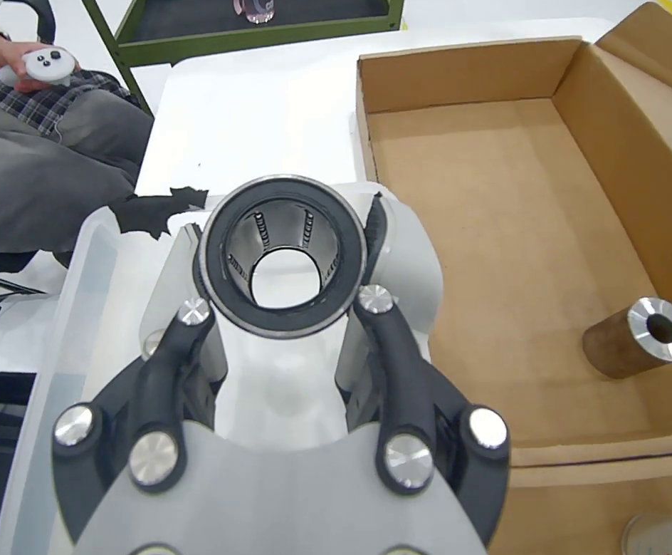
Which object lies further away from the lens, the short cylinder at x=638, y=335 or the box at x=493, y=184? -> The box
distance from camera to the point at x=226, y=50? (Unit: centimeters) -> About 68.1 centimeters
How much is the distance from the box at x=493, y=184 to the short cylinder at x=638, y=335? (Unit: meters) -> About 0.159 meters
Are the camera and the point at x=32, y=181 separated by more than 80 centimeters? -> Nope
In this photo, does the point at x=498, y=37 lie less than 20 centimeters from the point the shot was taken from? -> Nope
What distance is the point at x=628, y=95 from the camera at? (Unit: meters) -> About 0.264 meters
